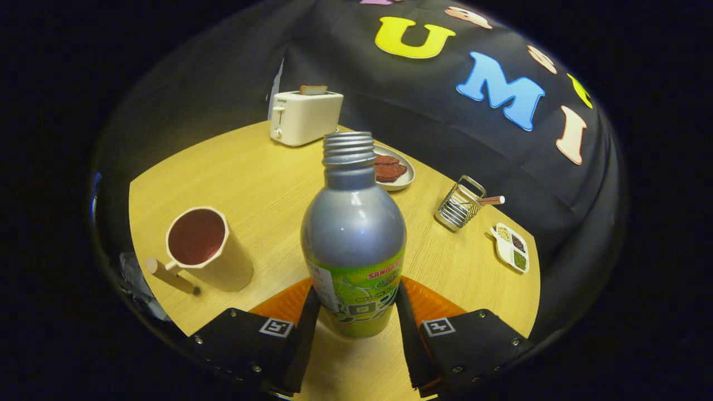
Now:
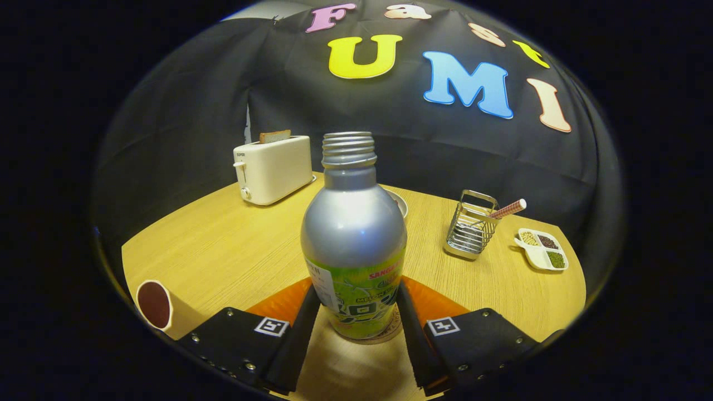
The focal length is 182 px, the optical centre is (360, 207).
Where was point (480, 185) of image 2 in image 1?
[478, 175]
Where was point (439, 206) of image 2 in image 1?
[439, 181]
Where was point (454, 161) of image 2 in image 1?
[464, 149]
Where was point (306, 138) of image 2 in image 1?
[341, 96]
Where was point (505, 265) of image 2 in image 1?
[477, 246]
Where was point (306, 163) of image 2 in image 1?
[335, 117]
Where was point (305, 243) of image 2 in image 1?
moved
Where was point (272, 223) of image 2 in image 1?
[297, 166]
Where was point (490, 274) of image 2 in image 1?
[464, 248]
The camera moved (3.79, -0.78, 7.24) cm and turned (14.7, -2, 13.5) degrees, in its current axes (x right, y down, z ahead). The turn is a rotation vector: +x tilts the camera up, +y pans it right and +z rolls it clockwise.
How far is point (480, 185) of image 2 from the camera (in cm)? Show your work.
In image 1: (478, 175)
Lens distortion: too large to triangulate
Depth ~ 50.7 cm
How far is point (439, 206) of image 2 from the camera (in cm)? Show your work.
In image 1: (439, 181)
Lens distortion: small
Corrected for the turn = (439, 181) rotated by (-14.7, 2, -13.5) degrees = (442, 209)
Disparity in x = 442 - 439 = 3 px, too small to triangulate
Depth ~ 40.9 cm
